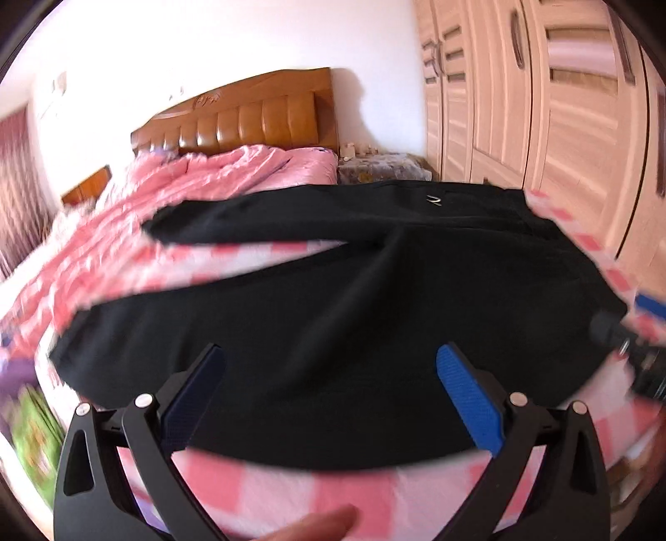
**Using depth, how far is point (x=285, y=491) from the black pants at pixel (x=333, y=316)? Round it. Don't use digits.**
Seventeen centimetres

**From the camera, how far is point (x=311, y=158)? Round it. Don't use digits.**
One hundred thirty-one centimetres

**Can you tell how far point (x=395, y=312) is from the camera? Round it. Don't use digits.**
Twenty-five centimetres

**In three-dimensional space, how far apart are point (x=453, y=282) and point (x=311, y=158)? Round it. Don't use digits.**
One hundred twenty-six centimetres

